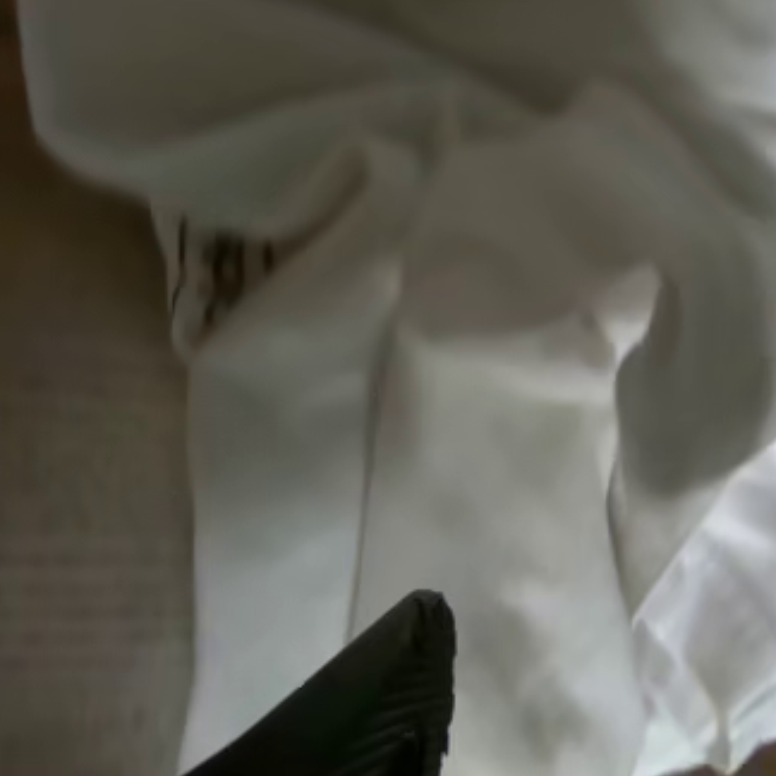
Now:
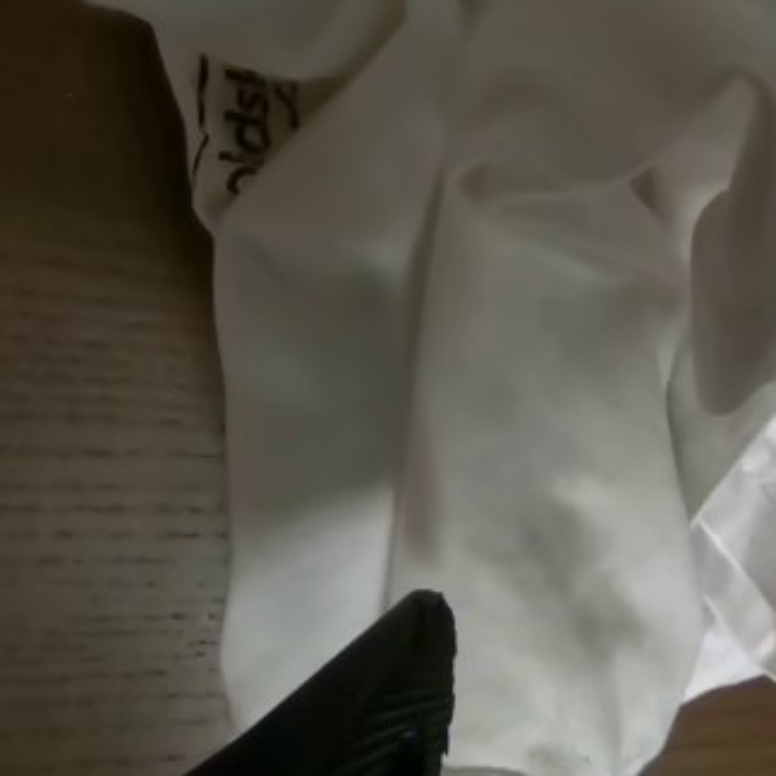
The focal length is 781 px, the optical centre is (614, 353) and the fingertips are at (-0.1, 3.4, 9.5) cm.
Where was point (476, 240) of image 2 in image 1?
[427, 372]
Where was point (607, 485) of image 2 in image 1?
[551, 588]
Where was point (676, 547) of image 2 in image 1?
[617, 644]
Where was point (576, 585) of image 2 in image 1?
[520, 686]
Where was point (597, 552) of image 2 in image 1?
[542, 652]
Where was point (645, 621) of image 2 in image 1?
[588, 716]
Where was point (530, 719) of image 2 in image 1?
out of view
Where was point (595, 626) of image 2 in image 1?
[539, 723]
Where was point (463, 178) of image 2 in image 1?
[415, 320]
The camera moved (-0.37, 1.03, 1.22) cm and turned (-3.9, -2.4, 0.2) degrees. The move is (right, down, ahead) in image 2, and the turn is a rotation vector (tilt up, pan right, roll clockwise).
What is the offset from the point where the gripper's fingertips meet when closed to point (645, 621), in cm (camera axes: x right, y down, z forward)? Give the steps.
In image 1: (588, 716)
Lens distortion: small, but the parallax is too slight for a reliable depth
Depth by eye ≈ 15.0 cm
Right of the camera = (x − centre x) × depth / focal length = (645 − 614) × 15.0 / 781 = 0.6 cm
Down from the camera = (y − centre y) × depth / focal length = (621 − 353) × 15.0 / 781 = 5.1 cm
From the fingertips = (right, down, depth) − fingertips = (0.6, 5.1, 15.0) − (-0.1, 3.4, 9.5) = (0.7, 1.7, 5.5) cm
Between the fingers? no
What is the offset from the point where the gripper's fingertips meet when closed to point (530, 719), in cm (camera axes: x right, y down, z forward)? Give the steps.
In image 1: out of view, so can't triangulate
Depth by eye ≈ 15.0 cm
Right of the camera = (x − centre x) × depth / focal length = (530 − 614) × 15.0 / 781 = -1.6 cm
Down from the camera = (y − centre y) × depth / focal length = (719 − 353) × 15.0 / 781 = 7.0 cm
From the fingertips = (right, down, depth) − fingertips = (-1.6, 7.0, 15.0) − (-0.1, 3.4, 9.5) = (-1.5, 3.6, 5.5) cm
Between the fingers? no
